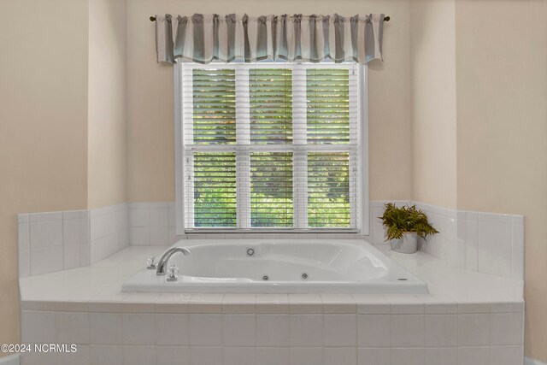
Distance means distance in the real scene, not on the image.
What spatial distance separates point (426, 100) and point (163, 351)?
2274 millimetres

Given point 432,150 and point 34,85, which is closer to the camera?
point 34,85

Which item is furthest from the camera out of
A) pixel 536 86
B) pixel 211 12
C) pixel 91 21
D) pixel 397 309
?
pixel 211 12

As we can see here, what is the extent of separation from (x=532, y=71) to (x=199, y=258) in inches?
91.4

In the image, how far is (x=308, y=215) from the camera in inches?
104

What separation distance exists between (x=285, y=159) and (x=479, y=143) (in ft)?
4.39

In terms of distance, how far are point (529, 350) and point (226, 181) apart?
2.15 meters

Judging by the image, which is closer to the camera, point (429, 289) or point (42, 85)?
point (429, 289)

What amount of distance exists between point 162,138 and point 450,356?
234 cm

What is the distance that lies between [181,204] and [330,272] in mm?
1276

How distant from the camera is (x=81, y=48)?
2.02 metres

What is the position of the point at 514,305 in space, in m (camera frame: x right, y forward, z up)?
(1.06, 1.42, -0.54)

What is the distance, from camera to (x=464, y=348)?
142 cm

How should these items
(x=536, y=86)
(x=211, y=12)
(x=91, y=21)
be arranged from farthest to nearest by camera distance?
(x=211, y=12), (x=91, y=21), (x=536, y=86)

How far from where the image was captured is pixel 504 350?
1.43m

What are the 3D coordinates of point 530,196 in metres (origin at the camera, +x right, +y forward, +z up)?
(1.36, 1.71, -0.07)

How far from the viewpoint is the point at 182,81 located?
2605 mm

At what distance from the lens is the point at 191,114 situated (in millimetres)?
2639

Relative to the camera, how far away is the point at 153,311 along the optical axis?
1442 millimetres

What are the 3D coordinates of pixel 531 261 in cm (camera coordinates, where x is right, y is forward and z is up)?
(135, 169, -41)

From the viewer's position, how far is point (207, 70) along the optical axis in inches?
103

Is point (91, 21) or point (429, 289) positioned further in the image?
point (91, 21)

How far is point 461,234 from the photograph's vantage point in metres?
1.96
